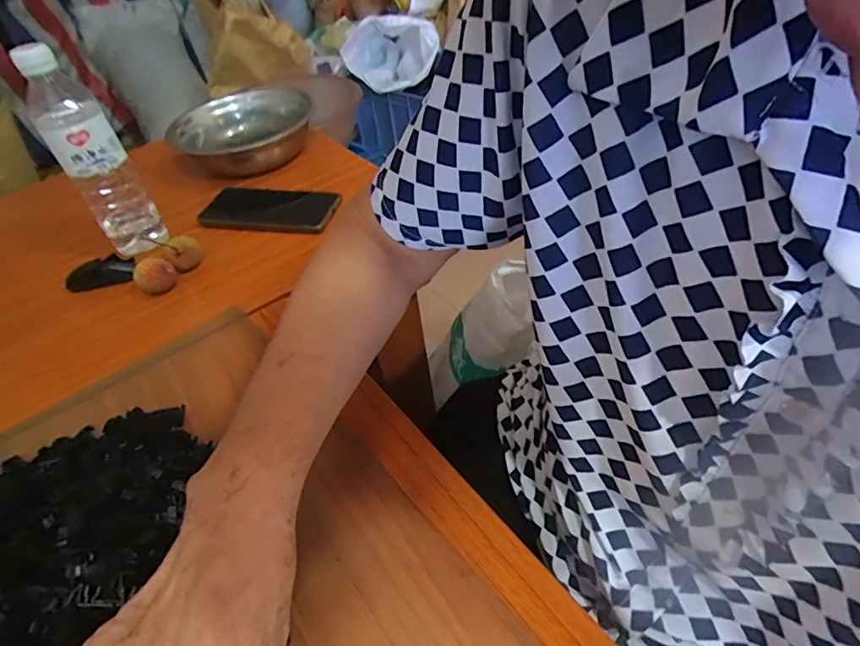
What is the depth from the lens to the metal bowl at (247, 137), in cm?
71.6
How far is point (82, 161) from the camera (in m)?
0.481
